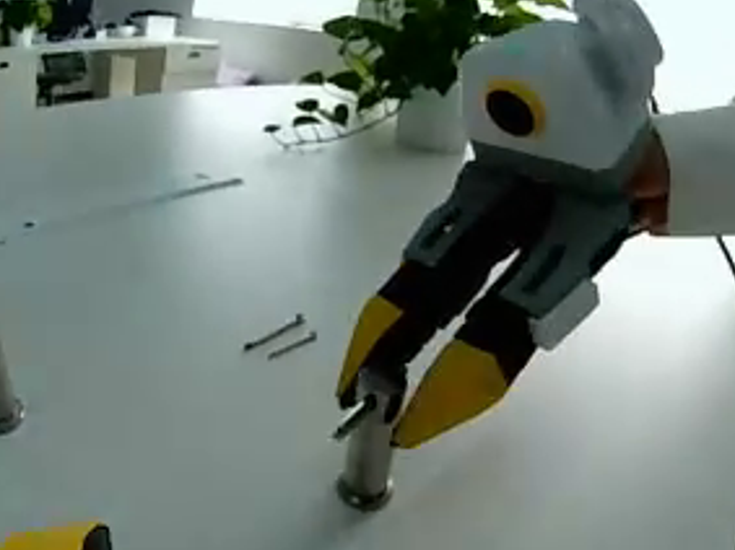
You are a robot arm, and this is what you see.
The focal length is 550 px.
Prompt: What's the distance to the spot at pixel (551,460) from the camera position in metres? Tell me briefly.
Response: The depth is 0.270 m.

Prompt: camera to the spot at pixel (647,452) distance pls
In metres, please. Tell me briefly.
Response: 0.282 m from the camera.

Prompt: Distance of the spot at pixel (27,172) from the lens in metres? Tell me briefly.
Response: Roughly 0.556 m.

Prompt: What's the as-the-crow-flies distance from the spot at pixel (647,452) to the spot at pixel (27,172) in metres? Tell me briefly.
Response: The distance is about 0.673 m.

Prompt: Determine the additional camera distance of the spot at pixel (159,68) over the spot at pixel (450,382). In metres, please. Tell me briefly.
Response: Roughly 2.695 m.

